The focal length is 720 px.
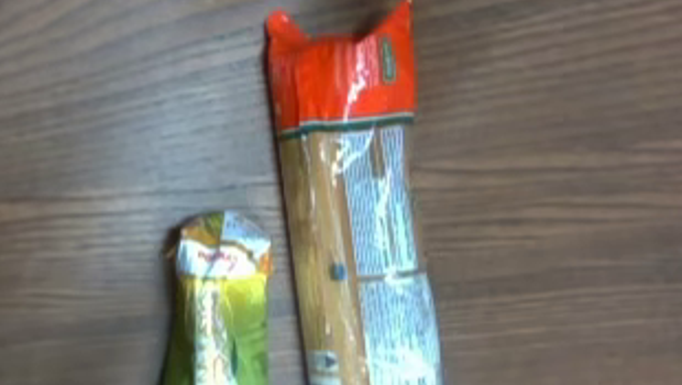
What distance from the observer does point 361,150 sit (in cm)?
37.4

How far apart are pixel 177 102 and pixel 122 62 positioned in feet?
0.12

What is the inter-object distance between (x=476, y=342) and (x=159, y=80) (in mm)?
243

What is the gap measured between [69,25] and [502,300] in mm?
302

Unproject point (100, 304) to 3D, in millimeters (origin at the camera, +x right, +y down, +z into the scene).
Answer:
(-133, 62, 380)

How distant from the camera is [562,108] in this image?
47.0 centimetres

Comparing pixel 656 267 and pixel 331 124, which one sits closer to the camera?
pixel 331 124

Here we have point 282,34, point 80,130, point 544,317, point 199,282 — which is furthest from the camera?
point 544,317

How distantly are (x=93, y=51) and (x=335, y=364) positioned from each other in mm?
215

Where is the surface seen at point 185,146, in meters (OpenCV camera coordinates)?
(-0.088, -0.026, 0.397)

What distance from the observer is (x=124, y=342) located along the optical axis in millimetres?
384

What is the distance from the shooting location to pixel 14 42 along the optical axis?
368 millimetres

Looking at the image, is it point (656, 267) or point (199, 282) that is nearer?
point (199, 282)

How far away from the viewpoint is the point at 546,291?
18.26 inches

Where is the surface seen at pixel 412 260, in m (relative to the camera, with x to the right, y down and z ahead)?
(0.035, 0.035, 0.383)

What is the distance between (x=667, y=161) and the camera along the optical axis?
492 mm

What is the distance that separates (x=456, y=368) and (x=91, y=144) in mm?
252

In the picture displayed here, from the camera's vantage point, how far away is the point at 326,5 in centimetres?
42.4

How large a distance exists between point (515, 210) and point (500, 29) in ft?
0.36

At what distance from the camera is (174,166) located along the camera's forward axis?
39.5cm

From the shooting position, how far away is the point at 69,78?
37.7 centimetres

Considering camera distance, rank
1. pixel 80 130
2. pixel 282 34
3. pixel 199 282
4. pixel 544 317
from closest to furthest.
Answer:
1. pixel 199 282
2. pixel 80 130
3. pixel 282 34
4. pixel 544 317

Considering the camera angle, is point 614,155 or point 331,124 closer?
point 331,124
